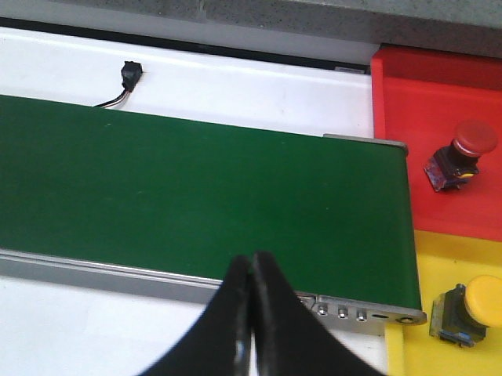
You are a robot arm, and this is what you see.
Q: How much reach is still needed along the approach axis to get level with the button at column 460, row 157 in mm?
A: Approx. 244mm.
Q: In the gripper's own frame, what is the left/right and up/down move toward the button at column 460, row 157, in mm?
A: It's 195mm right and 36mm down.
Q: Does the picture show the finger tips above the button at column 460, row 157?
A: No.
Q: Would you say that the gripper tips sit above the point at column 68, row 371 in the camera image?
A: Yes.
